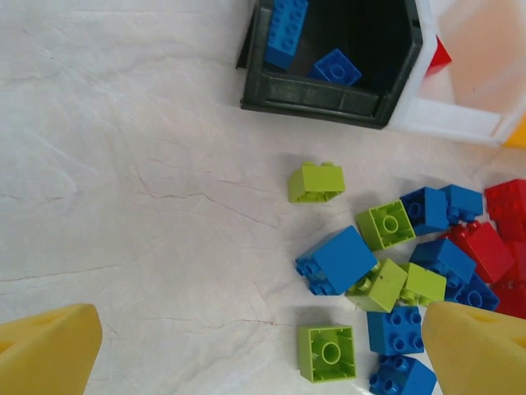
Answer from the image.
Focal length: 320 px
If objects were handed over in order from the top of the image to the bottom, which of the blue brick @ 395,331 or the blue lego @ 340,259 would be handed over first? Format: JSON
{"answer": "the blue lego"}
Would the lime brick @ 376,292 survive a crop that discards everything to the left of the gripper? Format: JSON
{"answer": "yes"}
